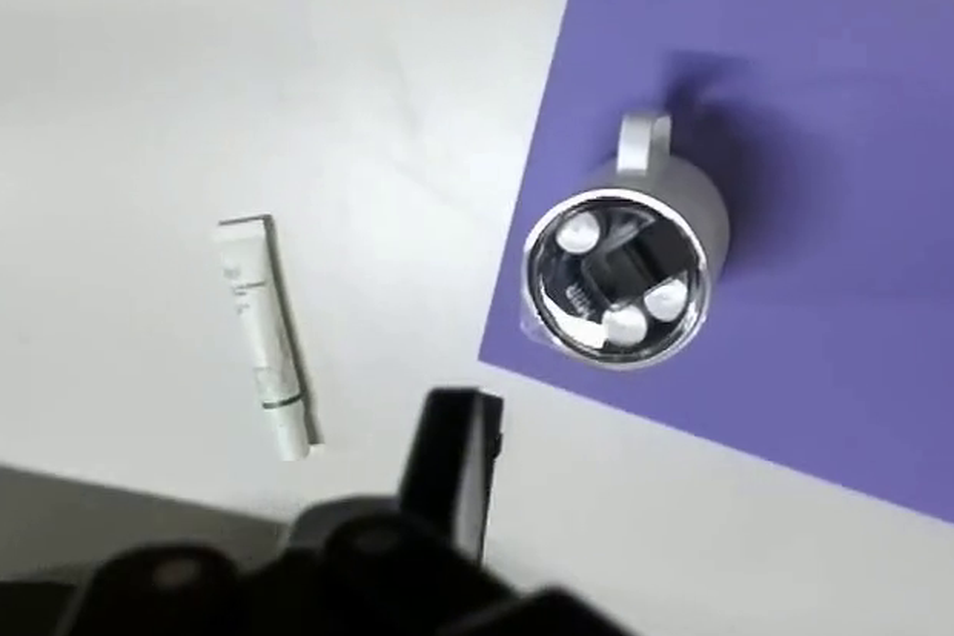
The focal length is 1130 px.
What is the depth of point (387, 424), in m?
0.667
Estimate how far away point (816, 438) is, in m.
0.610
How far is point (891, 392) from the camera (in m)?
0.593
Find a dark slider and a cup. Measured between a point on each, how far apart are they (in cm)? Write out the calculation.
Dark slider: at (638, 263), depth ≈ 50.3 cm
Cup: at (699, 205), depth ≈ 52.1 cm
Difference across the image ≈ 4.0 cm
Depth difference = 52.1 - 50.3 = 1.8 cm
Total distance = √(difference across the image² + depth difference²) = √(4.0² + 1.8²) = 4.4 cm
